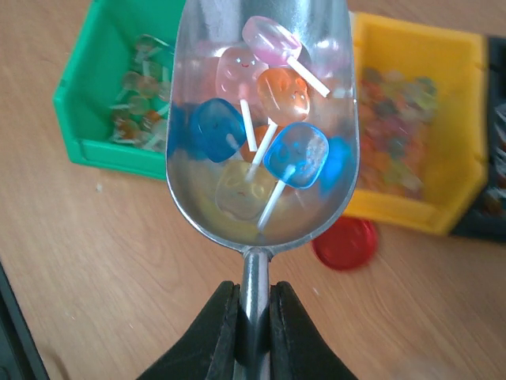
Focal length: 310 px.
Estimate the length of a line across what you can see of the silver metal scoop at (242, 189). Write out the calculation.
Real size ≈ 5.7 cm
Endpoints: (170, 189), (353, 189)
Apparent size = 353 − 170 = 183 px
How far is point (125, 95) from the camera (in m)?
0.34
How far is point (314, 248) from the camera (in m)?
0.31
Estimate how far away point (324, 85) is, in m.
0.12
